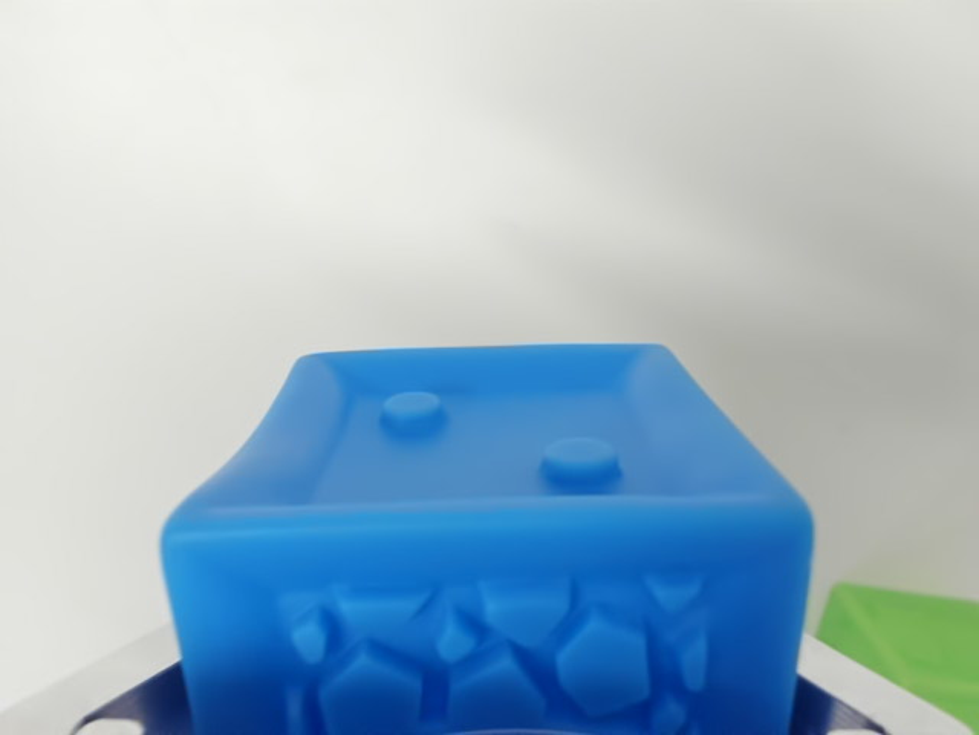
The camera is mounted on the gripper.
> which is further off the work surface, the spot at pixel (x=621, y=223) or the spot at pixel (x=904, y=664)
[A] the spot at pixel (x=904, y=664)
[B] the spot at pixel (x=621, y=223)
[A]
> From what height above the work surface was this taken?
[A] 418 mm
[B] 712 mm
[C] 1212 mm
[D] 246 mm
[D]
